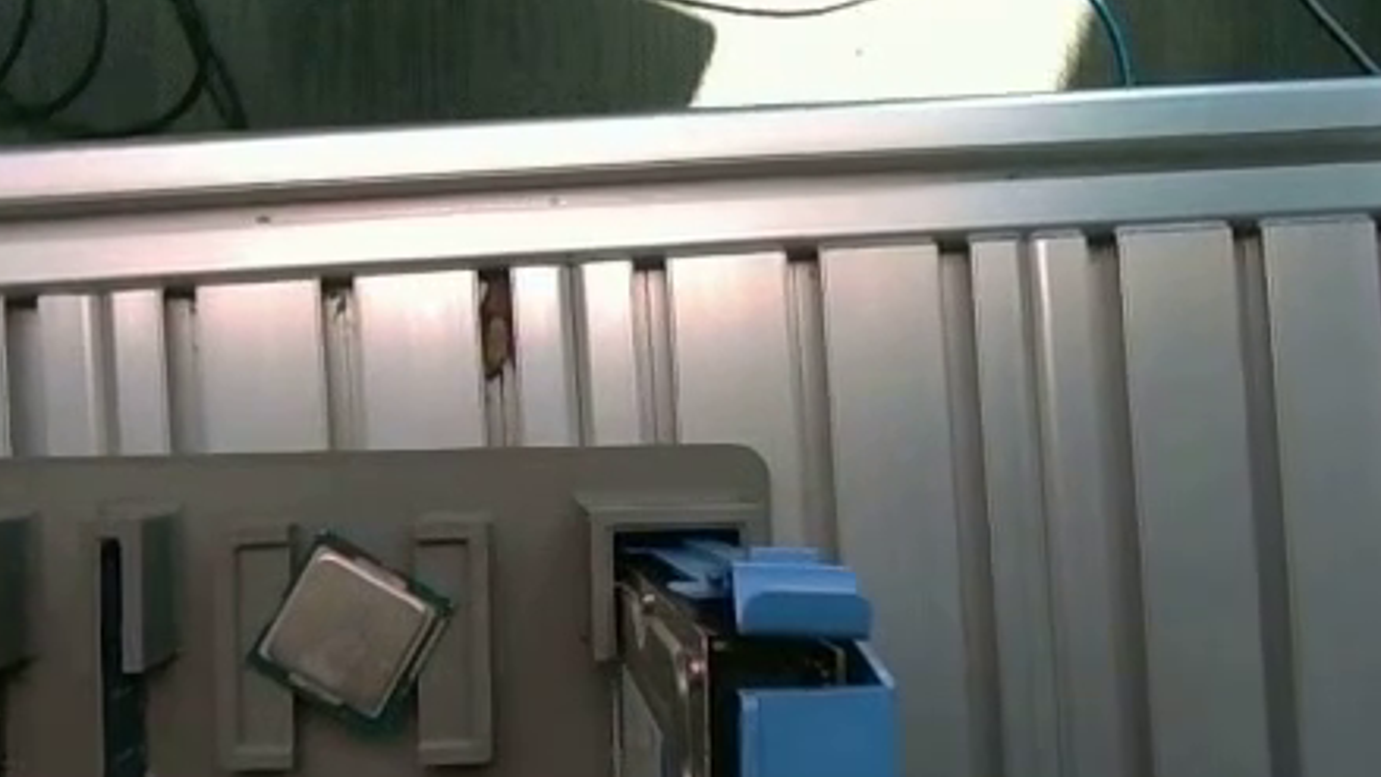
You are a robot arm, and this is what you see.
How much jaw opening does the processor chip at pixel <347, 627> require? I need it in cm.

4 cm

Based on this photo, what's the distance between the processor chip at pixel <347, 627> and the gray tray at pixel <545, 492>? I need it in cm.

6 cm

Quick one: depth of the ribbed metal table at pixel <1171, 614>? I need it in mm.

327 mm

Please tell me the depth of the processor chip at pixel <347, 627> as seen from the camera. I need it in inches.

12 in

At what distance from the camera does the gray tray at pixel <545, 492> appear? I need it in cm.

31 cm

